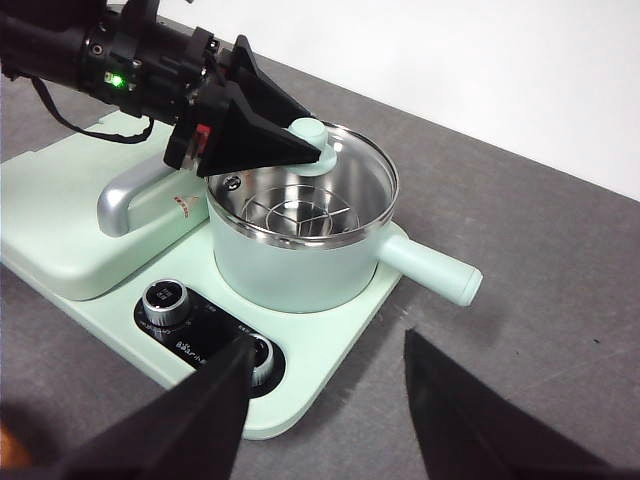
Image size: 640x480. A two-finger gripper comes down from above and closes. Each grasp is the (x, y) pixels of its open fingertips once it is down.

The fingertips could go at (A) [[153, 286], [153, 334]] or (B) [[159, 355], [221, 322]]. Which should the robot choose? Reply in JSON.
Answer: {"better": "A", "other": "misses"}

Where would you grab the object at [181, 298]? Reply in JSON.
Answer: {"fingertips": [[144, 277], [195, 339]]}

